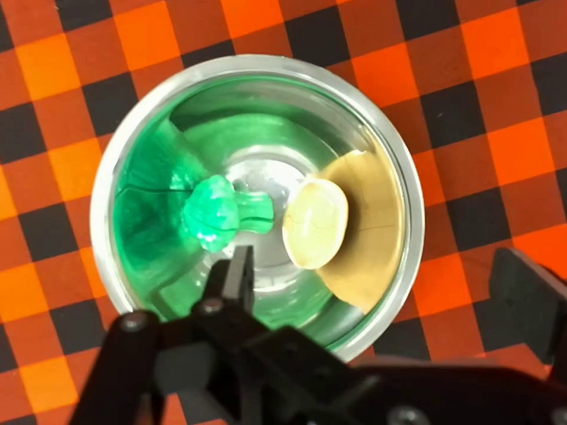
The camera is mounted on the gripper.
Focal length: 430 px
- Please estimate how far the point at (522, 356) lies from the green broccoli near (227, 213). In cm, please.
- 25.8 cm.
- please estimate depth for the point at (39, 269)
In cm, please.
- 36.2 cm.
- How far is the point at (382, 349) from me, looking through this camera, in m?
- 0.348 m.
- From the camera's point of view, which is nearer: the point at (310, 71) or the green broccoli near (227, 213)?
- The point at (310, 71).
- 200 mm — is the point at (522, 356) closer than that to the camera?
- Nope.
